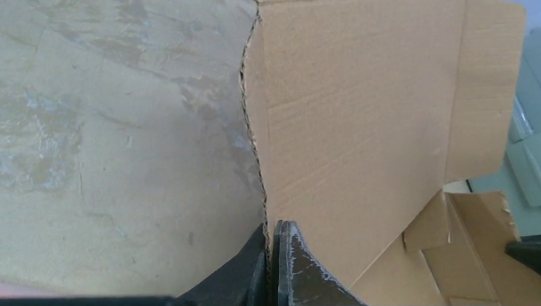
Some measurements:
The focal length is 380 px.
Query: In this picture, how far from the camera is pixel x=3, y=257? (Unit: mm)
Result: 242 mm
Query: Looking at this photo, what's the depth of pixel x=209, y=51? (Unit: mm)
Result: 402 mm
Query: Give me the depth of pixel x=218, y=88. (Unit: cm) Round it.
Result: 39 cm
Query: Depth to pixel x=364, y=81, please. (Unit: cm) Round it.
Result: 20 cm
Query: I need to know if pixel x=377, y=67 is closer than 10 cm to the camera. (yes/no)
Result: no
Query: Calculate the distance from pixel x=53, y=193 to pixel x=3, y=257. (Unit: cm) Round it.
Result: 5 cm
